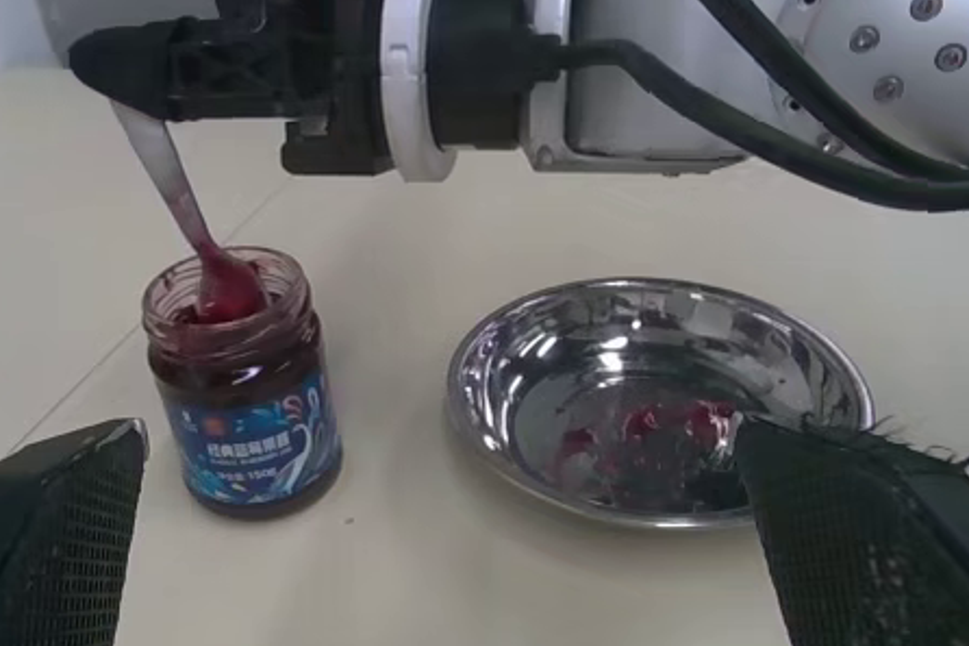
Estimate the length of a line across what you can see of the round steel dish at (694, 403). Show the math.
True size ≈ 13.9 cm
Endpoints: (448, 403), (872, 403)
Size in the image = 872 - 448 = 424 px
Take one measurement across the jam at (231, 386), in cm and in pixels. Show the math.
True size ≈ 5.1 cm
Endpoints: (164, 401), (323, 367)
Size in the image = √((323 - 164)² + (401 - 367)²) = 163 px
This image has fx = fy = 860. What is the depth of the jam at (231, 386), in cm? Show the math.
Distance = focal length · true size / size in the image = 860 · 5.1 / 163 = 26.9 cm
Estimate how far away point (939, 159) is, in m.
0.180
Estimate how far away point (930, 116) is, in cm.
18.2
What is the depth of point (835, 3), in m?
0.184
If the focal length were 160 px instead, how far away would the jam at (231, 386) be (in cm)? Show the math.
Distance = focal length · true size / size in the image = 160 · 5.1 / 163 = 5.0 cm
